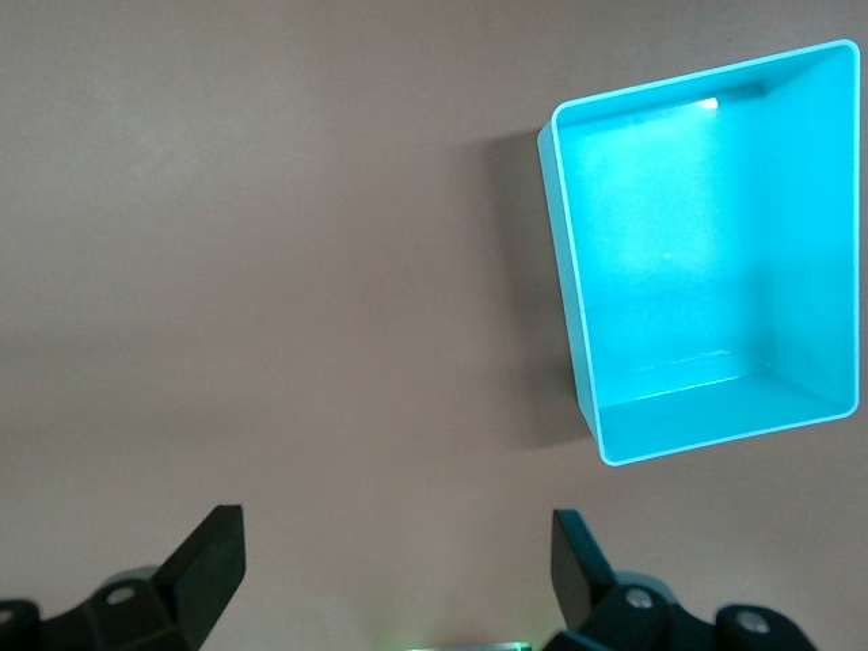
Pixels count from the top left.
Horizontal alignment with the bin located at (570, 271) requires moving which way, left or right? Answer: To grasp the bin located at (570, 271), the jaws have to slide right.
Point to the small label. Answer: I can't tell, because I don't see any small label.
